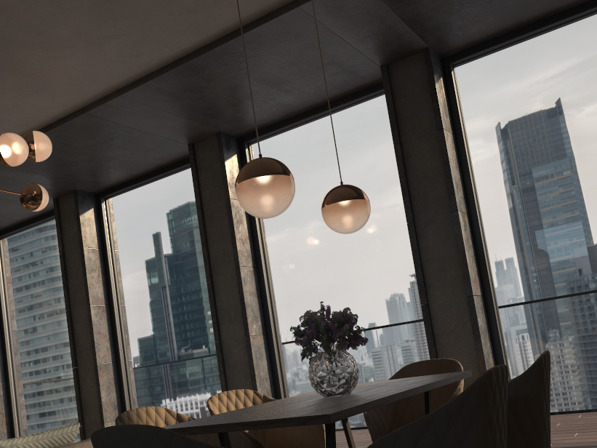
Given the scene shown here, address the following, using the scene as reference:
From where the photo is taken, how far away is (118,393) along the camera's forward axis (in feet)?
21.0

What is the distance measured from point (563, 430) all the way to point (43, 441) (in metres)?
3.32

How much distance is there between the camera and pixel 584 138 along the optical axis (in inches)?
175

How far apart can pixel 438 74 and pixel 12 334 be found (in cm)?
568

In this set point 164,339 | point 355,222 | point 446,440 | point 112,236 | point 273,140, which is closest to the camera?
point 446,440

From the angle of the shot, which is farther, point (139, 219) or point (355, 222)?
point (139, 219)

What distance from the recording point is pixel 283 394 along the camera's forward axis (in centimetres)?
545

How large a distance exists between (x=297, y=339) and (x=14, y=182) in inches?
175

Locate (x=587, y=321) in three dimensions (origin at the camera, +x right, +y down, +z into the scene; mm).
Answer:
(1925, 650, 4298)

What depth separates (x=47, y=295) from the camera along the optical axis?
23.6 feet

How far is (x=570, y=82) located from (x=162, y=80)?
110 inches

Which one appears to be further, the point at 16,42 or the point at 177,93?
the point at 177,93

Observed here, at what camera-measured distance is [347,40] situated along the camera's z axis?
14.7ft

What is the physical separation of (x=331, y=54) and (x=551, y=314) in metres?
2.36

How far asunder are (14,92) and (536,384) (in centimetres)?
387

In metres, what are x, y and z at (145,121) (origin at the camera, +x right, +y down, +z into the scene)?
(-1.23, -0.82, 5.24)

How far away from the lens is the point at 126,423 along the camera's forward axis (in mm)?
2673

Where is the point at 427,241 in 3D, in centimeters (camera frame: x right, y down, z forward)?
(92, 13, 466)

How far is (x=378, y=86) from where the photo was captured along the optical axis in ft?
17.2

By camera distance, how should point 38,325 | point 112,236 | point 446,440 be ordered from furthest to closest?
1. point 38,325
2. point 112,236
3. point 446,440

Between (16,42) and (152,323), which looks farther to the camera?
(152,323)

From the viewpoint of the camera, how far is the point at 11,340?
748cm

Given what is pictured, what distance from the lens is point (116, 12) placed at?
150 inches
